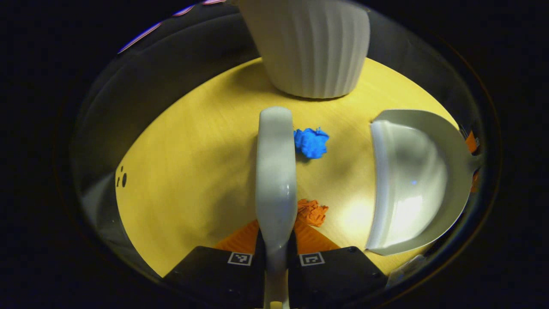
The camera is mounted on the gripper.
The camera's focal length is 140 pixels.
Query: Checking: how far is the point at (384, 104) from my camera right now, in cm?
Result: 17.0 centimetres.
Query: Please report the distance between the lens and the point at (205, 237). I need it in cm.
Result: Somewhere near 14.4 centimetres.
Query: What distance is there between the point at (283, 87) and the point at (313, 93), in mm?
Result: 49 millimetres
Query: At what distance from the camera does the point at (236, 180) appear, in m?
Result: About 0.164 metres.
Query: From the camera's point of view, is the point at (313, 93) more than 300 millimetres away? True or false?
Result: False.
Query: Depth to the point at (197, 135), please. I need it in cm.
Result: Depth: 19.7 centimetres.
